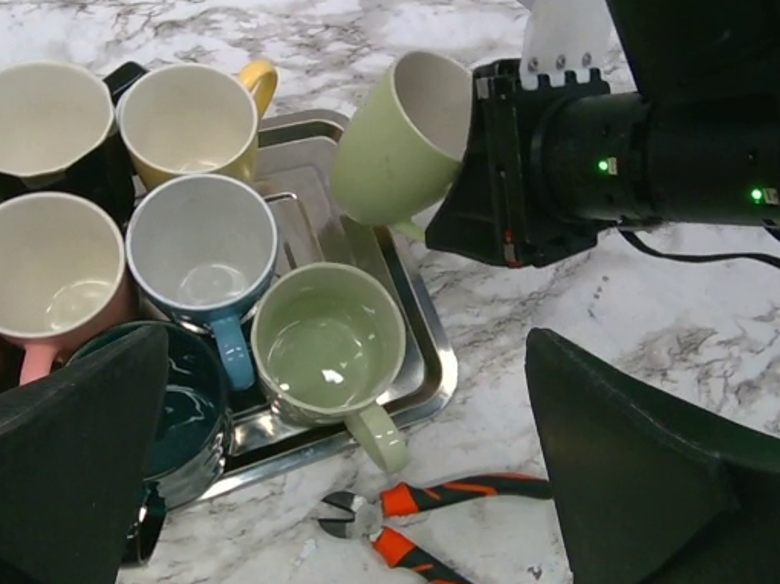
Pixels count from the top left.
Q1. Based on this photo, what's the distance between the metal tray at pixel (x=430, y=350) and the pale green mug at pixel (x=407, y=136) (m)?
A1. approximately 0.171 m

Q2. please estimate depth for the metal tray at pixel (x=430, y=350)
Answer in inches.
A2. approximately 17.0 in

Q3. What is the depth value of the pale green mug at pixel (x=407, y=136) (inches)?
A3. approximately 12.8 in

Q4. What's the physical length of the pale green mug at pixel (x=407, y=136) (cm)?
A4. approximately 11.5 cm

